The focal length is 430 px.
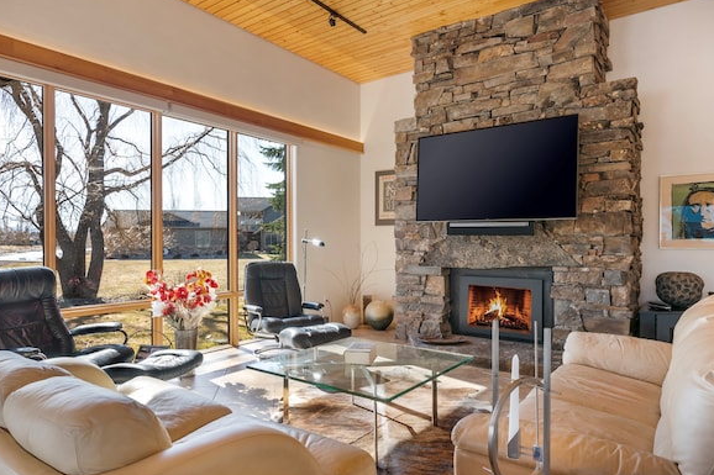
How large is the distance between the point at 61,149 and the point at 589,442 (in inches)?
160

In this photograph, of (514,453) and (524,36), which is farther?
(524,36)

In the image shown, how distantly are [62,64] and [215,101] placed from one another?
134cm

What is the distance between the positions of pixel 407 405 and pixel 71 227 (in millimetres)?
3062

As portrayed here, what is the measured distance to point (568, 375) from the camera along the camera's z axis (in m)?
2.36

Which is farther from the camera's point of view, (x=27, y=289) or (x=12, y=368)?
(x=27, y=289)

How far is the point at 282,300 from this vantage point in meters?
4.49

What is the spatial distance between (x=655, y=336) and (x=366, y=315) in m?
3.17

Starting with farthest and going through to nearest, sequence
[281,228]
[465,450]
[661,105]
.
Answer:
[281,228]
[661,105]
[465,450]

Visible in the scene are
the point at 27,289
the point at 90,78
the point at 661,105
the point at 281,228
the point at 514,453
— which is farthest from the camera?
the point at 281,228

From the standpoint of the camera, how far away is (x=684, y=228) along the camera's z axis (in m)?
4.03

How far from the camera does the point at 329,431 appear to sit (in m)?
2.64

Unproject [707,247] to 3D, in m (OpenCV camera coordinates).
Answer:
(3.19, 0.09, 3.93)

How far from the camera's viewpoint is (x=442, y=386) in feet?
11.4

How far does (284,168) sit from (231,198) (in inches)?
33.9

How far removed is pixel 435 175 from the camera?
462 cm

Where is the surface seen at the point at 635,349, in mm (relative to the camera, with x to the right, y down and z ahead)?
(1576, 636, 2448)

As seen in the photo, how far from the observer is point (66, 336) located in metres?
3.02

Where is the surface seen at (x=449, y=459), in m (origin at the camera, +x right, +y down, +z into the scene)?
(0.49, 1.19, 2.33)

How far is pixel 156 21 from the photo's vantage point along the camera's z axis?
3967mm

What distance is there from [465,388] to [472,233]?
5.35 ft

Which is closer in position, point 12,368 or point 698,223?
point 12,368

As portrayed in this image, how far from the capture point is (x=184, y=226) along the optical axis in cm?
445
